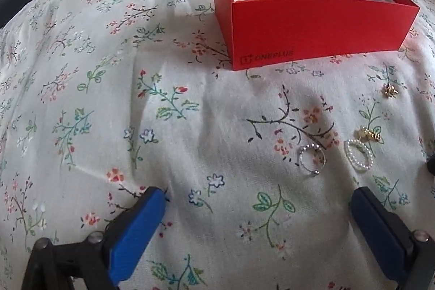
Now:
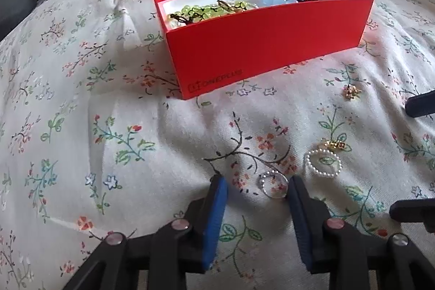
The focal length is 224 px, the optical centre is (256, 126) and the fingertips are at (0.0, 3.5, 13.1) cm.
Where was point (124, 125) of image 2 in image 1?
[170, 85]
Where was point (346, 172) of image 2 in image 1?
[377, 162]
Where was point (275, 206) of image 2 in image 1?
[312, 179]
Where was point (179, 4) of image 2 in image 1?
out of view
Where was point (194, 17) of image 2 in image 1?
out of view
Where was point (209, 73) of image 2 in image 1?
[263, 48]
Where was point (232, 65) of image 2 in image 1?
[285, 45]
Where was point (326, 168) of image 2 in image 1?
[361, 155]
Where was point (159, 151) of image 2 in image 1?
[202, 112]
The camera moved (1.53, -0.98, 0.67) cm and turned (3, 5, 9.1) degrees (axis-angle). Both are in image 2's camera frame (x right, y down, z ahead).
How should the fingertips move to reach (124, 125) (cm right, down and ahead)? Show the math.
Same point in image 1: (170, 85)
Lens distortion: too large to triangulate
Depth: about 13.0 cm
Right of the camera: about -8.8 cm
Down from the camera: about 0.0 cm
From the fingertips = (right, down, depth) - fingertips = (-8.8, 0.0, 13.0) - (0.0, 3.5, 13.1) = (-8.8, -3.5, -0.1) cm
Is that point where the fingertips would close? no
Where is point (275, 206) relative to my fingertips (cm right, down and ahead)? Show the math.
Same point in image 1: (312, 179)
Lens distortion: small
Without the rotation = (312, 179) rotated by (-3, -5, -9.1) degrees = (301, 182)
Disparity in x = 301 - 275 = 26 px
Pixels from centre = 301 - 256 = 45 px
Depth = (focal length * move right - pixels from centre * move ahead) / disparity = (224 * 1.53 - 45 * 0.67) / 26 = (342.72 - 30.15) / 26 = 312.57 / 26 = 12.0 cm
Right of the camera: about 1.1 cm
Down from the camera: about 4.5 cm
From the fingertips = (right, down, depth) - fingertips = (1.1, 4.5, 12.0) - (0.0, 3.5, 13.1) = (1.1, 1.0, -1.1) cm
Is that point where the fingertips would close? yes
